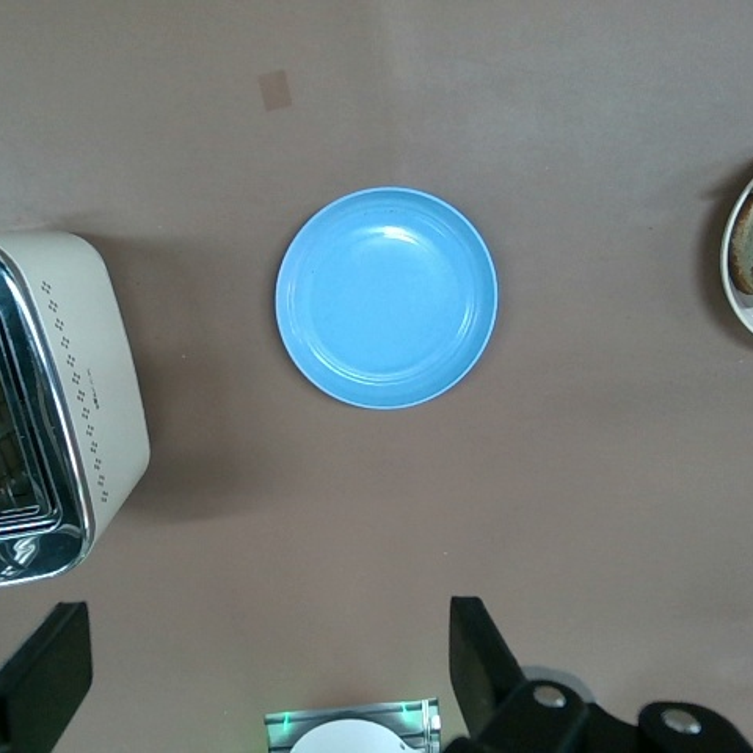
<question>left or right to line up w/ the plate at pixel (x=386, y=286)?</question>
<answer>right</answer>
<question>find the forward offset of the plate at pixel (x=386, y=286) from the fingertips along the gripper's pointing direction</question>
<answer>40cm</answer>
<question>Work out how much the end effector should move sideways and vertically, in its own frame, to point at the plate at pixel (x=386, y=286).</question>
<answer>8cm right, 12cm up</answer>
